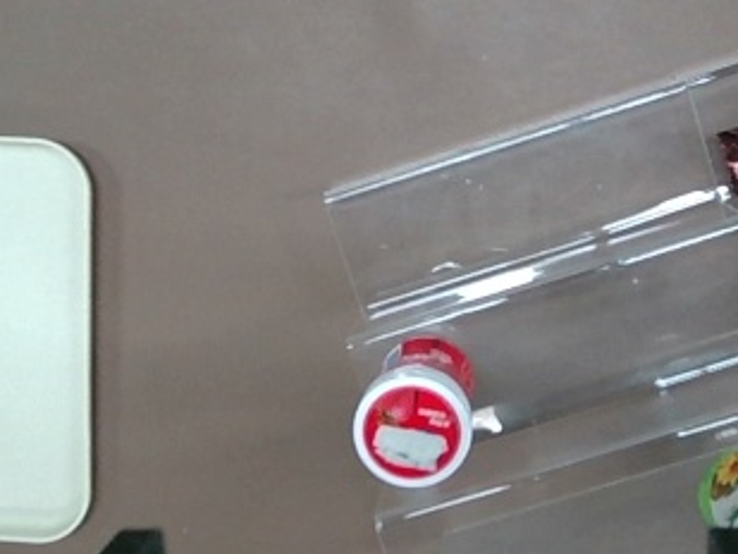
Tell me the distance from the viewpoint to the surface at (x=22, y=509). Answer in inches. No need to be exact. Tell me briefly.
The depth of the surface at (x=22, y=509) is 26 in.
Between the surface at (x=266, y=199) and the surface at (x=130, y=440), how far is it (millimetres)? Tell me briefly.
Taking depth into account, the surface at (x=130, y=440) and the surface at (x=266, y=199) are 179 mm apart.
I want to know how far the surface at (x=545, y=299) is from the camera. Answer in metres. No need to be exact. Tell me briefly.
The distance between the lens and the surface at (x=545, y=299) is 0.58 m.
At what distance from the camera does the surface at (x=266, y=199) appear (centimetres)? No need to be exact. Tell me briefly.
The surface at (x=266, y=199) appears at a camera distance of 60 cm.
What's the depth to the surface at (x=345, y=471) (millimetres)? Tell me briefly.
The surface at (x=345, y=471) lies at roughly 624 mm from the camera.
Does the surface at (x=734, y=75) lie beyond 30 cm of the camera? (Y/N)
Y.
